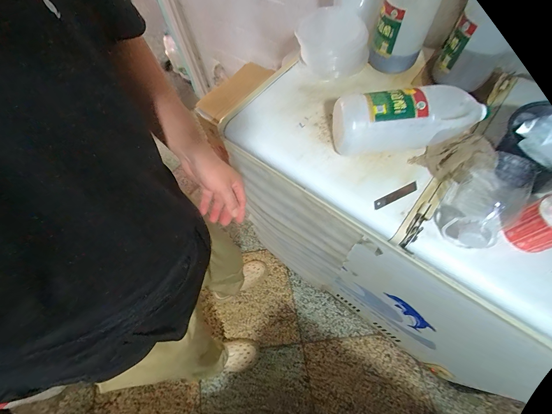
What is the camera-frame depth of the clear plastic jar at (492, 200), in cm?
40.5
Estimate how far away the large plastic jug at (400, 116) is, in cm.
46.7
